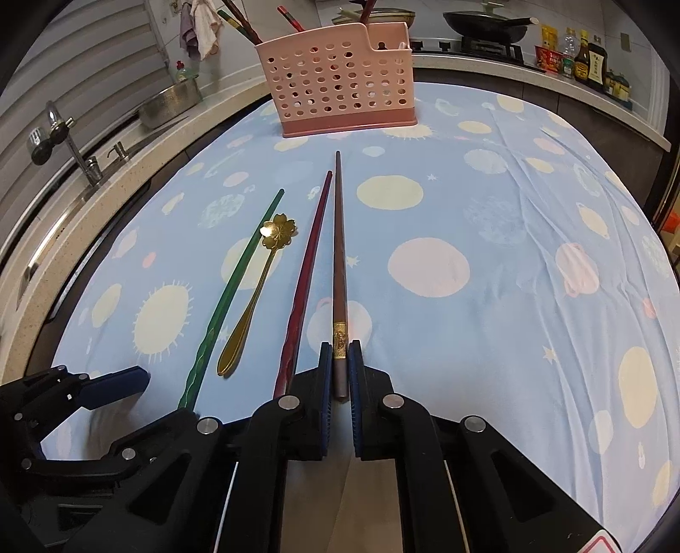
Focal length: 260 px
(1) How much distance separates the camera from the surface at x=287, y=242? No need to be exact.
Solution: 7 in
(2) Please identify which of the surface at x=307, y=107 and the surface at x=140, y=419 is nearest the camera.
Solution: the surface at x=140, y=419
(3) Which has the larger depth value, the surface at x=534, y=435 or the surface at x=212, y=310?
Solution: the surface at x=212, y=310
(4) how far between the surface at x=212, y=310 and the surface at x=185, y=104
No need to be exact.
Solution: 35 in
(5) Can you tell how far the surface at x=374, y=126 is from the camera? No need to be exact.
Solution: 11 in
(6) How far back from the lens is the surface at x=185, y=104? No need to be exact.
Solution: 24 in
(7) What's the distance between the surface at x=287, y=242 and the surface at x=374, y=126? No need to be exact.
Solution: 8 in
